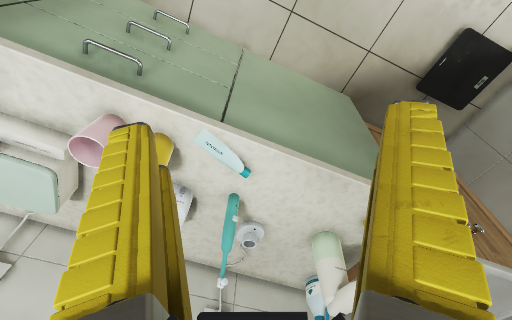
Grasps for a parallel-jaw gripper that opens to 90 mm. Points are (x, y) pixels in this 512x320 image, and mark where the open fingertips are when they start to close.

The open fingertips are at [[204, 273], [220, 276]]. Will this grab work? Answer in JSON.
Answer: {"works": false, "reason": "slips"}

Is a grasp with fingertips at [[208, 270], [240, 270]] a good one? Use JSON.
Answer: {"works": true}

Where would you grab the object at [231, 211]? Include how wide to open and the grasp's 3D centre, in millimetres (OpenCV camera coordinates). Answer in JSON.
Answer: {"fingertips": [[210, 269], [238, 269]], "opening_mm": 53, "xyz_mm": [-60, 209, 484]}

